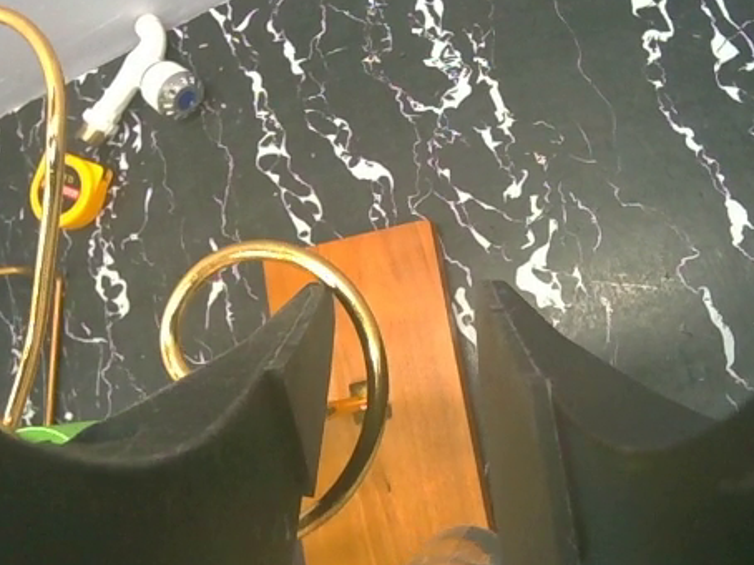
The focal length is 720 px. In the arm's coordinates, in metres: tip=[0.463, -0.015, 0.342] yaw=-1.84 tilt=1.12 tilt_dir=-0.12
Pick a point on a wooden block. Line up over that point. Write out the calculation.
Wooden block: at (419, 497)
Spot straight below the gripper: (555, 339)
Offset right in the picture ≈ -0.085 m
Offset up in the picture ≈ -0.094 m
Picture right, in the arm's axes = (cos(yaw), sin(yaw)) = (cos(-1.84), sin(-1.84)) = (-0.266, -0.964)
Picture up, in the arm's axes = (-sin(yaw), cos(yaw)) = (0.964, -0.266)
Move = offset right * picture right + offset up * picture up = -0.085 * (-0.266, -0.964) + (-0.094) * (0.964, -0.266) = (-0.068, 0.107) m
Goal = tip + move = (0.463, -0.015) + (-0.068, 0.107) = (0.395, 0.092) m
Distance to move = sqrt((-0.068)^2 + 0.107^2) = 0.127 m
Lined up before moving (within 0.02 m)? 0.127 >= 0.02, so no
